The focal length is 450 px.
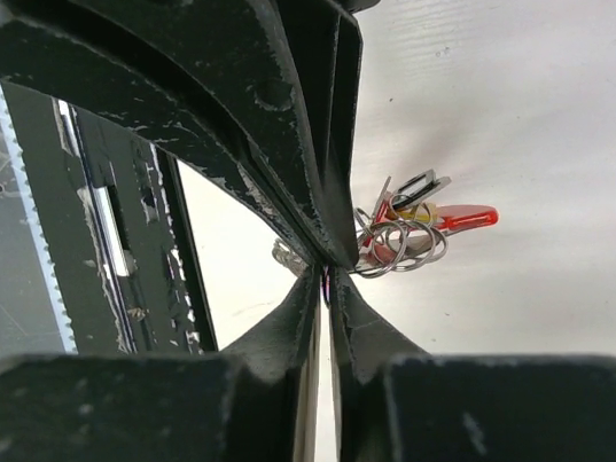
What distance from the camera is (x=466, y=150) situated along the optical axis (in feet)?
0.866

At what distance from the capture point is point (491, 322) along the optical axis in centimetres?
28.2

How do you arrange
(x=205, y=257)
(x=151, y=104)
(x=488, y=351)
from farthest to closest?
(x=205, y=257) → (x=488, y=351) → (x=151, y=104)

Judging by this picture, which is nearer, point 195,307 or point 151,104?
point 151,104

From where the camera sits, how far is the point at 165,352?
355 mm

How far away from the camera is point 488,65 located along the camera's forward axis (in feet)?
0.822

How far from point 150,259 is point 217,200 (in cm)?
7.3

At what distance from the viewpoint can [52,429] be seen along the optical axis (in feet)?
0.105

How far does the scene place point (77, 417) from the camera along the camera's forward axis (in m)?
0.033

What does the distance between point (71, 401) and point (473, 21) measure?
0.903 feet

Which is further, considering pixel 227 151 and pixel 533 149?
pixel 533 149

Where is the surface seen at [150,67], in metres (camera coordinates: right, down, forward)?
(-0.028, -0.030, 0.081)

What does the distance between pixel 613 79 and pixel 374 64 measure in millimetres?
133

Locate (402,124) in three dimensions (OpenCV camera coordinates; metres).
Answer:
(0.058, -0.065, 0.271)

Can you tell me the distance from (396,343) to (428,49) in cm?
22.2

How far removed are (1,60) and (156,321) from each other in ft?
1.002

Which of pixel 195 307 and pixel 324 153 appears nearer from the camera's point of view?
pixel 324 153

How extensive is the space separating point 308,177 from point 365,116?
179 mm

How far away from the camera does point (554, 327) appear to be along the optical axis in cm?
27.2

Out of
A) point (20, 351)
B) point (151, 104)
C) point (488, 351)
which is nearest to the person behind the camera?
point (151, 104)

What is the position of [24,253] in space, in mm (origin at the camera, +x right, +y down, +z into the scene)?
(-228, 18, 370)

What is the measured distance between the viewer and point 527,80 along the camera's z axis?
0.247 metres

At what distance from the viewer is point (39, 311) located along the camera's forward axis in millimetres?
379
